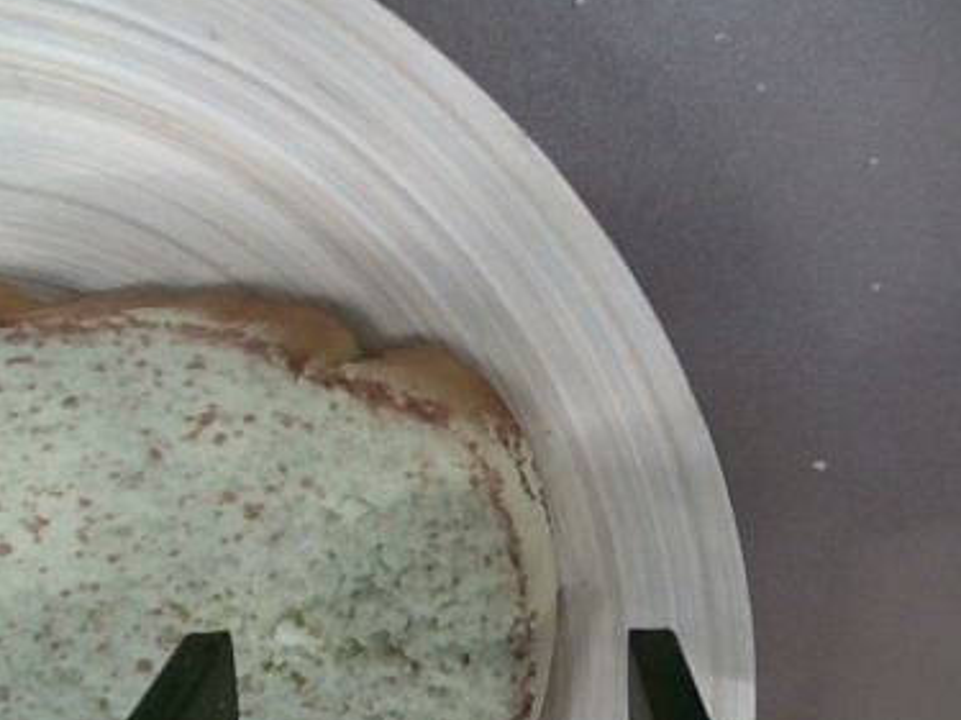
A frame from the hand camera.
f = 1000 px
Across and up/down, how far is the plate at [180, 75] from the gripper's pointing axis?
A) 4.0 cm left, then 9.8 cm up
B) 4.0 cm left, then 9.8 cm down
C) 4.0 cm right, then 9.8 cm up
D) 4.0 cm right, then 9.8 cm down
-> A) 4.0 cm left, then 9.8 cm up
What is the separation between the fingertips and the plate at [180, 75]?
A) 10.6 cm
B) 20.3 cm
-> A) 10.6 cm
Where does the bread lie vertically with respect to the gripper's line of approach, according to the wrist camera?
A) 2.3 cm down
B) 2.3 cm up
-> B) 2.3 cm up
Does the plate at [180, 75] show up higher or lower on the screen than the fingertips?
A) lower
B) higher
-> B) higher
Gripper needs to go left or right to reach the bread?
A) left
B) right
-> A) left
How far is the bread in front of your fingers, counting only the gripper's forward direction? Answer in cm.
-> 1.4 cm
